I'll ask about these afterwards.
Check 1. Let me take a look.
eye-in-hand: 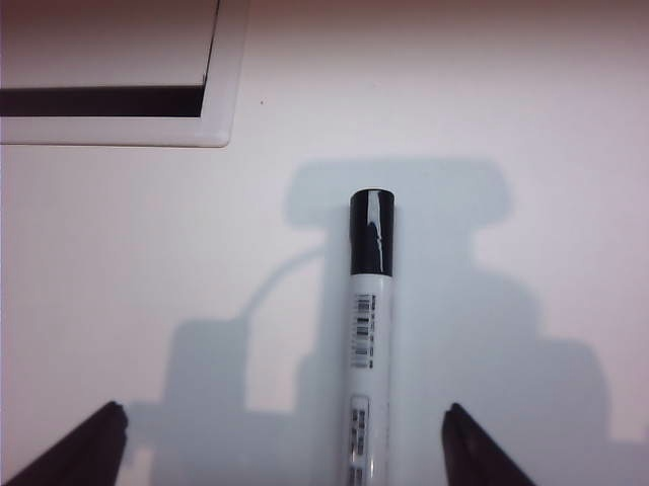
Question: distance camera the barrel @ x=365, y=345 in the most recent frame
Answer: 154 millimeters from the camera.

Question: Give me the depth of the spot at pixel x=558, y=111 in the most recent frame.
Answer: The spot at pixel x=558, y=111 in the most recent frame sits about 176 millimeters away.

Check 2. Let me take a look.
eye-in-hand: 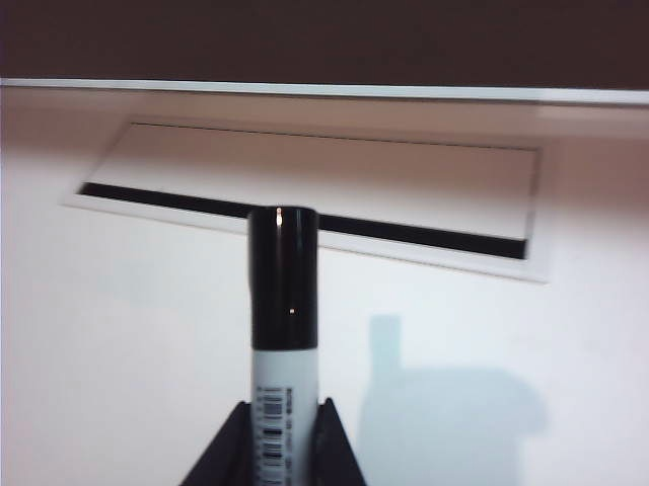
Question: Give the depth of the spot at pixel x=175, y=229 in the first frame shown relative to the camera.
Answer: Looks like 193 millimeters.

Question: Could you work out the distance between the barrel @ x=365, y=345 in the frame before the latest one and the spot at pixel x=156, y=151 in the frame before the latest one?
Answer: 126 millimeters or so.

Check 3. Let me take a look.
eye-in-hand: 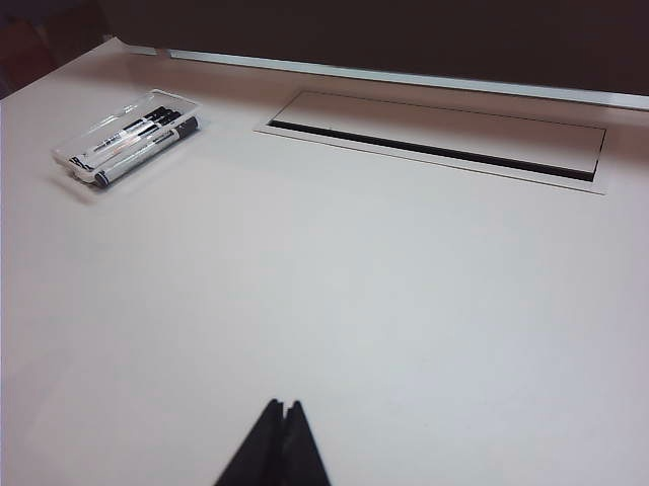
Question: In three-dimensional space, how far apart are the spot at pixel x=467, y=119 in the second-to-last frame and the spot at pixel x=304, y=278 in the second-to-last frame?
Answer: Estimated: 292 millimeters.

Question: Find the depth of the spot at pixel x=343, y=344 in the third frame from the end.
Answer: I'd estimate 170 millimeters.

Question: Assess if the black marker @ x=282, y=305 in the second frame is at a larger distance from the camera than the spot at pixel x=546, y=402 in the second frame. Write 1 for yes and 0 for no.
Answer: 0

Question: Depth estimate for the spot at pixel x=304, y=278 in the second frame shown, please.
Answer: About 102 millimeters from the camera.

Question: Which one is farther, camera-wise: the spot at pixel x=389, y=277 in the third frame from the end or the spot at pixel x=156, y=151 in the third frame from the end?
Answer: My answer is the spot at pixel x=156, y=151 in the third frame from the end.

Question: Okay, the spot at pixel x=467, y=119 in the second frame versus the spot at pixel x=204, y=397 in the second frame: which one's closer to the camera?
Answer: Closer: the spot at pixel x=204, y=397 in the second frame

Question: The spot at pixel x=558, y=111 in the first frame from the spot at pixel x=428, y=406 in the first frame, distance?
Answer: ~119 millimeters

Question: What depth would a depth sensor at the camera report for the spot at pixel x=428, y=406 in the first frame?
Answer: Depth: 159 millimeters.

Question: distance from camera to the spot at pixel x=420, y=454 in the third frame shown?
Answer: Its depth is about 276 millimeters.

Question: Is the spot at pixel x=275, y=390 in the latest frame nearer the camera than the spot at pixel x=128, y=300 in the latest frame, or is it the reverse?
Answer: The spot at pixel x=275, y=390 in the latest frame is closer.

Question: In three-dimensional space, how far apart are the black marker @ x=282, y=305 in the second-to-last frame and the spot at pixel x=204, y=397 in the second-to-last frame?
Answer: 199 millimeters

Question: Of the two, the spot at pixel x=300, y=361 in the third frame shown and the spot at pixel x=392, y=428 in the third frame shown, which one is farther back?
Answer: Looks like the spot at pixel x=300, y=361 in the third frame shown.

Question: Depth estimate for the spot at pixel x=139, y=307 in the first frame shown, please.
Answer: I'd say 188 millimeters.

